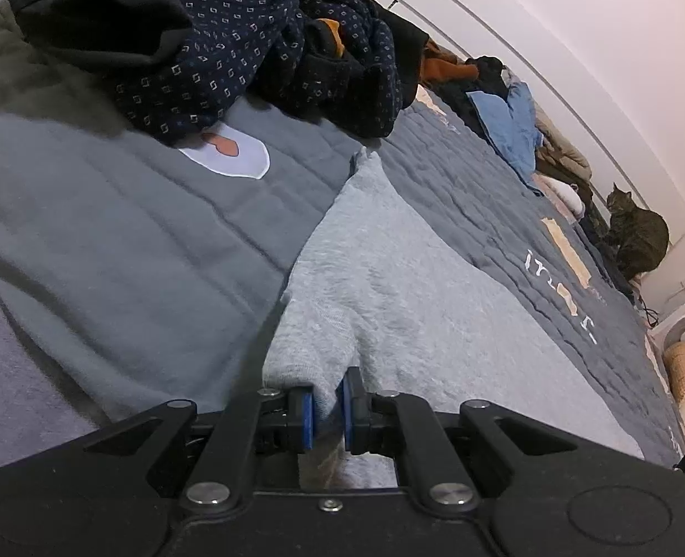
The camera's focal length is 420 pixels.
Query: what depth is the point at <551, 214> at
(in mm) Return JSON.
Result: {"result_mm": 1059}
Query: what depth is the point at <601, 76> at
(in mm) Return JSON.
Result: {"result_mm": 1400}
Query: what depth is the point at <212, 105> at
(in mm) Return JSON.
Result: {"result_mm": 213}
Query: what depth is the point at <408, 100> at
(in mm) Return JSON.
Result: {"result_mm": 605}
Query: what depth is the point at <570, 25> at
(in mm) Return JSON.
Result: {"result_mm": 1357}
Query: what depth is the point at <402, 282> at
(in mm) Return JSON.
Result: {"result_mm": 227}
